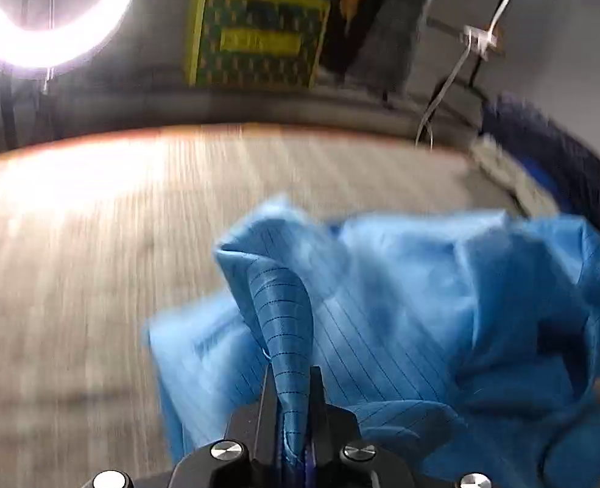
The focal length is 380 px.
Estimate how far the wood-grain table at 33,287 lies from the surface at 379,1 in the physical scene.
Estimated: 98.9 centimeters.

how far is it the surface at 234,440 to the yellow-green crate at 256,38
It's about 97.7 centimeters.

Tell me the distance between the surface at 47,192 and the surface at 183,199.
It's about 15.7 centimeters.

What's the depth to the yellow-green crate at 256,38?
Estimated at 85.7 centimeters.

I need to know: is the wood-grain table at 33,287 over 46 centimeters from the camera? Yes or no?
No.

Which is closer to where the photo was taken from, the surface at 379,1 or the surface at 234,440?
The surface at 234,440.

How far does the surface at 378,69 lie from the point of view of this shot?
About 87.5 centimeters.

